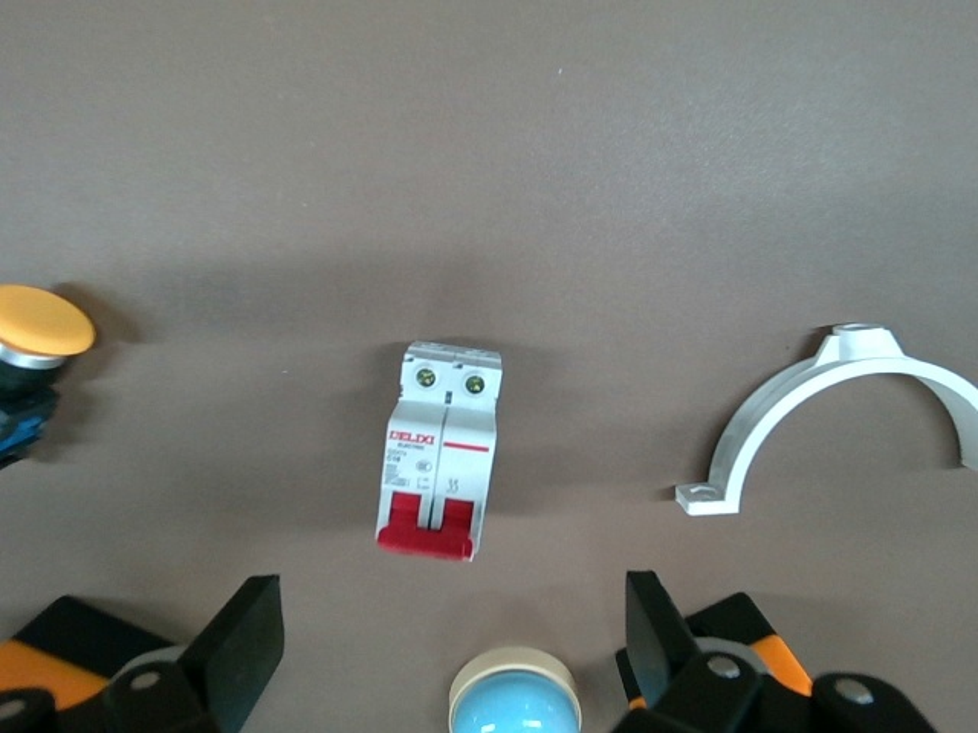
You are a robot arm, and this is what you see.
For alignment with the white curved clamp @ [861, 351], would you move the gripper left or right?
Right
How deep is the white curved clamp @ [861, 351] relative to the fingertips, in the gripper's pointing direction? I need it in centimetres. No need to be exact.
8 centimetres
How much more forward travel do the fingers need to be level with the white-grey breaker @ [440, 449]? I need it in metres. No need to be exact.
0.04 metres
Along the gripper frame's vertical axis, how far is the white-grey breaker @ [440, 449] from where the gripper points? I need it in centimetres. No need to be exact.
3 centimetres up
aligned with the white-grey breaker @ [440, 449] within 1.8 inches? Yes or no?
Yes
